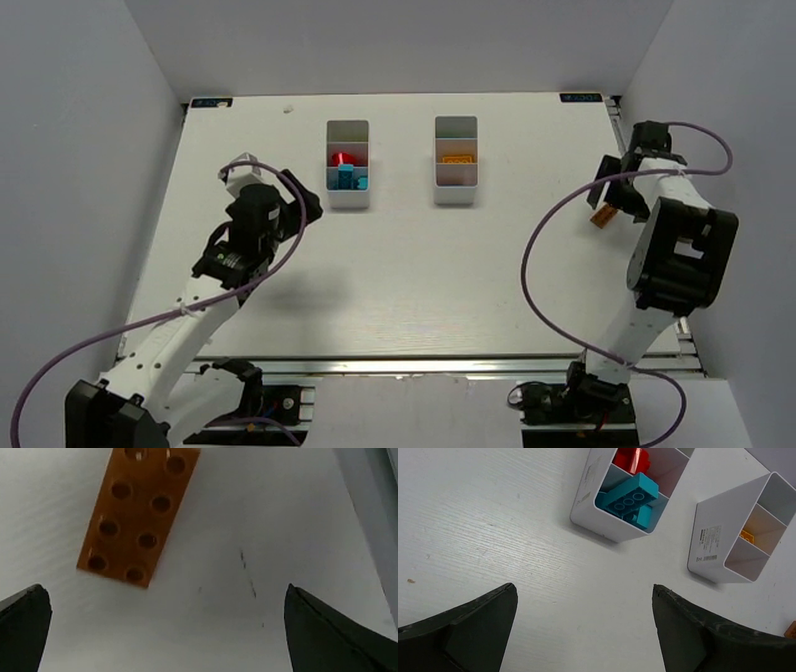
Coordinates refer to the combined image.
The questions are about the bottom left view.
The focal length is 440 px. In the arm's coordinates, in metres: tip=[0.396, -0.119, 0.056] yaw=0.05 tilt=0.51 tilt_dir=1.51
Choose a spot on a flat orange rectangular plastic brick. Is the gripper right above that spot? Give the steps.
Flat orange rectangular plastic brick: at (138, 504)
Spot straight below the gripper: (165, 555)
Gap right in the picture ≈ -0.010 m
Gap up in the picture ≈ 0.024 m
Picture right, in the arm's axes = (cos(yaw), sin(yaw)) = (cos(0.05), sin(0.05)) = (0.999, 0.050)
Picture up, in the arm's axes = (-sin(yaw), cos(yaw)) = (-0.050, 0.999)
Move = gap right × picture right + gap up × picture up = -0.010 × (0.999, 0.050) + 0.024 × (-0.050, 0.999) = (-0.011, 0.023) m
Target = tip + move = (0.396, -0.119) + (-0.011, 0.023) = (0.385, -0.096) m
Length of the move = √((-0.011)² + 0.023²) = 0.025 m
Lined up (within 0.02 m)? 0.025 ≥ 0.02, so no
